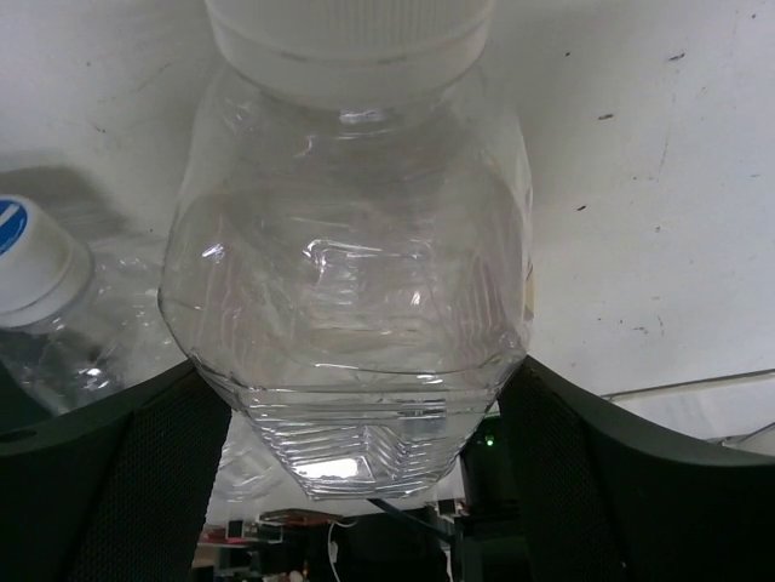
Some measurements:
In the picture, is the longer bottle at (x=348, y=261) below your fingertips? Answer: No
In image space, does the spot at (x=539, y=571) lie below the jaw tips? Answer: Yes
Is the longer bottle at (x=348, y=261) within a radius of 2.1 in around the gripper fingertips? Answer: Yes
